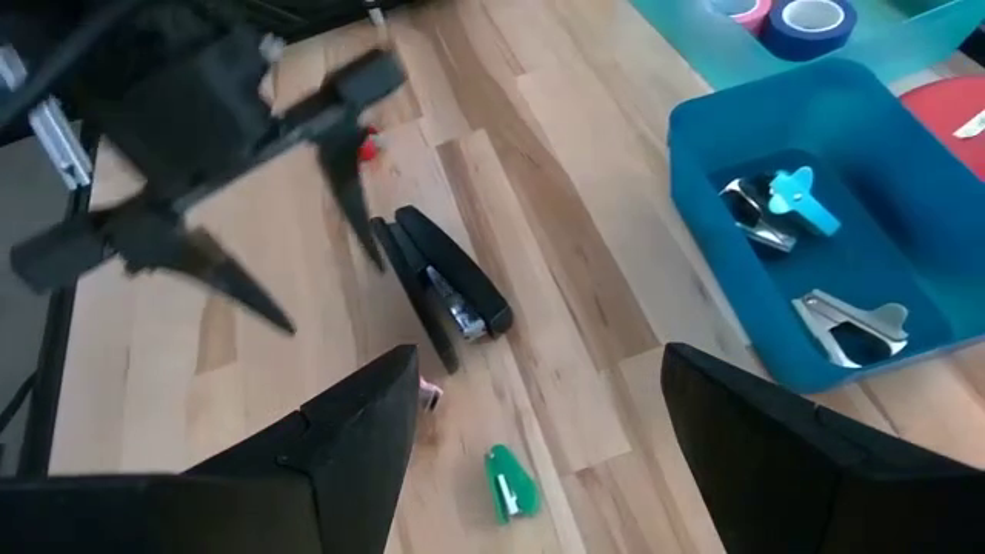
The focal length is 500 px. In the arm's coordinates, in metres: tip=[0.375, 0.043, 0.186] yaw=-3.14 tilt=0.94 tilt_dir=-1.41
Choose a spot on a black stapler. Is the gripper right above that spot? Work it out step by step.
Black stapler: at (436, 268)
Going straight down, the gripper lands at: (598, 500)
Offset right in the image ≈ -0.092 m
Offset up in the image ≈ 0.140 m
Image right, in the arm's axes = (cos(yaw), sin(yaw)) = (cos(-3.14), sin(-3.14)) = (-1.000, -0.002)
Image up, in the arm's axes = (-sin(yaw), cos(yaw)) = (0.002, -1.000)
Move = offset right × image right + offset up × image up = -0.092 × (-1.000, -0.002) + 0.140 × (0.002, -1.000) = (0.092, -0.140) m
Goal = tip + move = (0.375, 0.043) + (0.092, -0.140) = (0.467, -0.097) m
Length of the move = √(0.092² + (-0.140)²) = 0.168 m
Lined up (within 0.02 m)? 0.168 ≥ 0.02, so no
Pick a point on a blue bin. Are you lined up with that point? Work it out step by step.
Blue bin: at (819, 117)
Going straight down, the gripper lands at: (598, 500)
Offset right in the image ≈ 0.174 m
Offset up in the image ≈ 0.235 m
Image right, in the arm's axes = (cos(yaw), sin(yaw)) = (cos(-3.14), sin(-3.14)) = (-1.000, -0.002)
Image up, in the arm's axes = (-sin(yaw), cos(yaw)) = (0.002, -1.000)
Move = offset right × image right + offset up × image up = 0.174 × (-1.000, -0.002) + 0.235 × (0.002, -1.000) = (-0.174, -0.235) m
Goal = tip + move = (0.375, 0.043) + (-0.174, -0.235) = (0.201, -0.192) m
Length of the move = √((-0.174)² + (-0.235)²) = 0.292 m
Lined up (within 0.02 m)? 0.292 ≥ 0.02, so no
